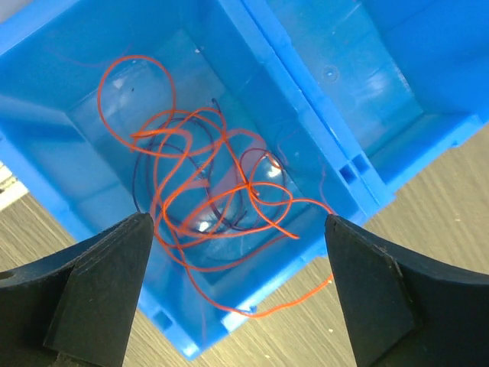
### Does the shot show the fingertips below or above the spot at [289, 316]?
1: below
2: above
2

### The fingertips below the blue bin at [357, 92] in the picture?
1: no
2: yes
2

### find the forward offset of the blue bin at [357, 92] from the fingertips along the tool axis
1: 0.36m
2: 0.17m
2

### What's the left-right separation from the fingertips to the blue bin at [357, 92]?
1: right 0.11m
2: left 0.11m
1

